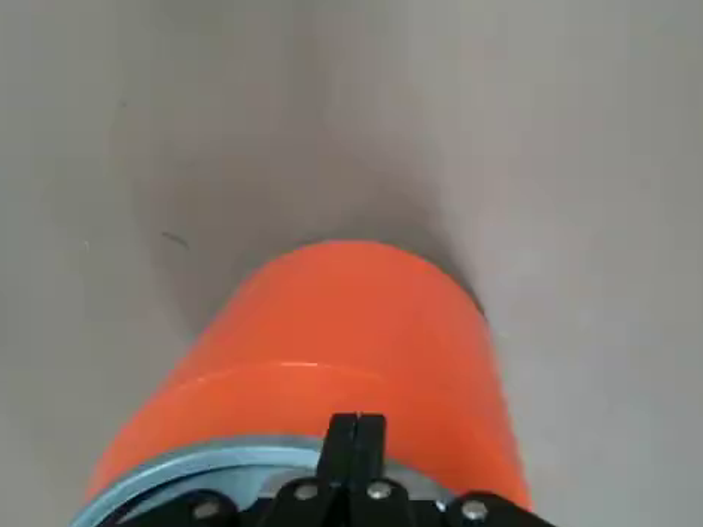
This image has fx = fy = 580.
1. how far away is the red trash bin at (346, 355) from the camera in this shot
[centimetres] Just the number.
19.5
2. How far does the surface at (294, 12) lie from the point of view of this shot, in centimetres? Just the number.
31.8
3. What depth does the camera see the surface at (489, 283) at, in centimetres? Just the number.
35.3
